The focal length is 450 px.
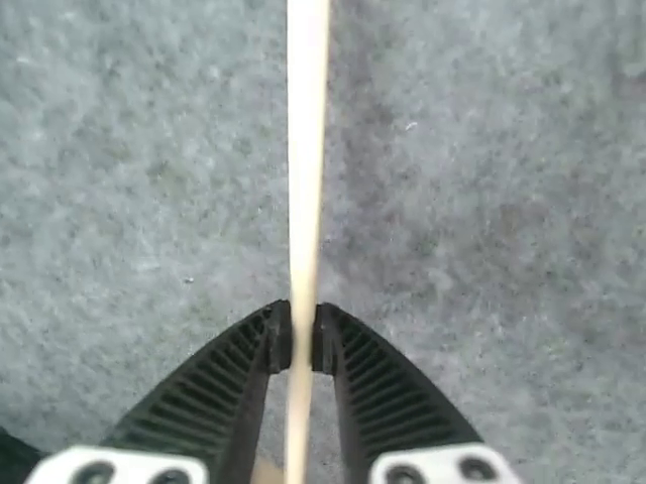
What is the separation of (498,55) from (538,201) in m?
0.05

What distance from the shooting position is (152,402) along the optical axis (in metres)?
0.09

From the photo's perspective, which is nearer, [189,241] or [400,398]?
[400,398]

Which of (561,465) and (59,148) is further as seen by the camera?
(561,465)

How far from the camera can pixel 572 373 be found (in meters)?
0.17

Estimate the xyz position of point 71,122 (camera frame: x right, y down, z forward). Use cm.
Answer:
(-7.6, -3.5, 13.3)

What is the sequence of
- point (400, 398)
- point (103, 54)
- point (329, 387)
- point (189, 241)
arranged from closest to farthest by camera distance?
point (400, 398) < point (103, 54) < point (189, 241) < point (329, 387)

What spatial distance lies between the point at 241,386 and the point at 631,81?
135 mm

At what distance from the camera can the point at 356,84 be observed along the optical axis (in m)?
0.13

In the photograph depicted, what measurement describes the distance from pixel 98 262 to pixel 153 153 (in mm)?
43

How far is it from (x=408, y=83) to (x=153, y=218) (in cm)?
8.8

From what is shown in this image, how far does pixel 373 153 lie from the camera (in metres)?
0.14

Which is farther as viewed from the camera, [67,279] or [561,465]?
[561,465]

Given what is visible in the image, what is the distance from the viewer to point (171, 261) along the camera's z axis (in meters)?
0.15

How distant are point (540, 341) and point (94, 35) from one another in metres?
0.17

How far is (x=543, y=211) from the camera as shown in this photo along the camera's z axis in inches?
5.73

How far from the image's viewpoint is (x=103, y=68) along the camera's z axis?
5.03 inches

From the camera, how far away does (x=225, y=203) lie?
143mm

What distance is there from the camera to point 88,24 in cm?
12.4

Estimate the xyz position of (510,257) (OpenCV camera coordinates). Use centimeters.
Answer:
(5.9, 0.5, 15.1)

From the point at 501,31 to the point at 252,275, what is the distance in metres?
0.10

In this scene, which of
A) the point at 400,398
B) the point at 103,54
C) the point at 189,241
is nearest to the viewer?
the point at 400,398

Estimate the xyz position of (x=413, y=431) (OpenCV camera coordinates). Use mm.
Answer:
(15, 35, 85)
